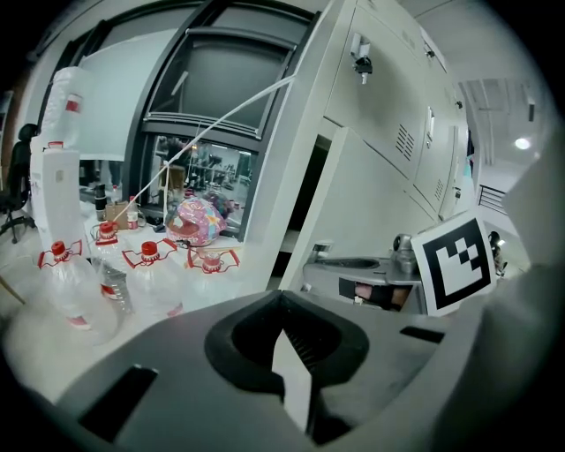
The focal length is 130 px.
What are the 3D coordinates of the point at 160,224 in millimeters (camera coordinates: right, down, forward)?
(-830, -6, 715)

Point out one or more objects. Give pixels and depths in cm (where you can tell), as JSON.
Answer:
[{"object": "door", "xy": [354, 203], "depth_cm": 17.6}, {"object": "white lockers", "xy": [389, 97]}, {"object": "water dispenser", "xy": [58, 177]}]

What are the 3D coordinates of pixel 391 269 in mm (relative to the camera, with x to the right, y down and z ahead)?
(103, 42, 102)

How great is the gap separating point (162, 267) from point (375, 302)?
647mm

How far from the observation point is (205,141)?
709 millimetres

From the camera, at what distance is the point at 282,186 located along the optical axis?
187 millimetres

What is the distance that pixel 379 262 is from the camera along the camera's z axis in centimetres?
13.1

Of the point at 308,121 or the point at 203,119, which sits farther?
the point at 203,119

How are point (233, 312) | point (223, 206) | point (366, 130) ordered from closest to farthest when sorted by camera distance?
point (233, 312), point (366, 130), point (223, 206)

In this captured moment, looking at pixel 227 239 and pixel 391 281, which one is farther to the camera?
pixel 227 239

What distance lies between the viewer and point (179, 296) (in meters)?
0.428

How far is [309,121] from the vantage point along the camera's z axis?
0.523ft

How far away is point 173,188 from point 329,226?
1.268 m

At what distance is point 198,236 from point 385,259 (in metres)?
0.774

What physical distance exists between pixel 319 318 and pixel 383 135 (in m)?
0.307

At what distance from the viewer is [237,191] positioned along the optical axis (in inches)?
40.47

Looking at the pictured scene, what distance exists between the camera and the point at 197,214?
63.4 cm

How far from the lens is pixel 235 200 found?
106.0 cm
